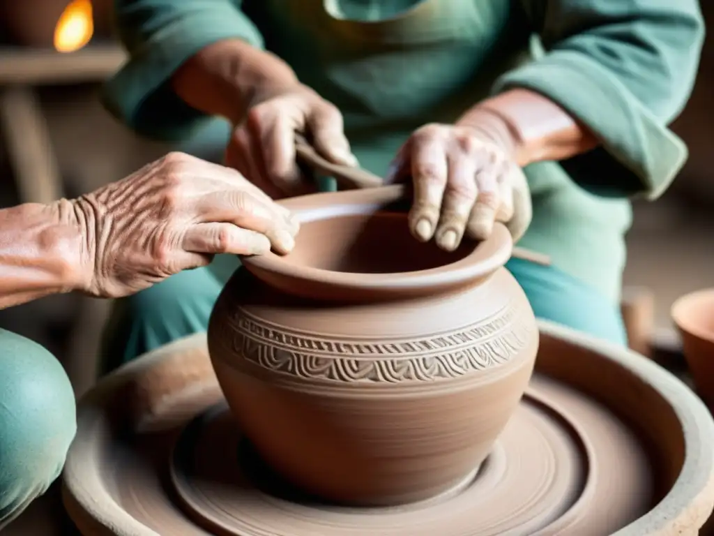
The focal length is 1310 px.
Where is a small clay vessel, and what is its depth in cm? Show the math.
Position in the image: (374, 352)
Edge pixels: (210, 324), (528, 378)
Apparent span = sqrt((528 - 210)^2 + (378 - 324)^2) = 323 px
Physical span ≈ 25.0 cm
Distance from the camera = focal length * physical span / apparent span = 1310 * 25.0 / 323 = 101.4 cm
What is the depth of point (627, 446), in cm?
116.2
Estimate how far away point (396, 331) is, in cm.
99.6
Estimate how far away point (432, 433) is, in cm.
101.3
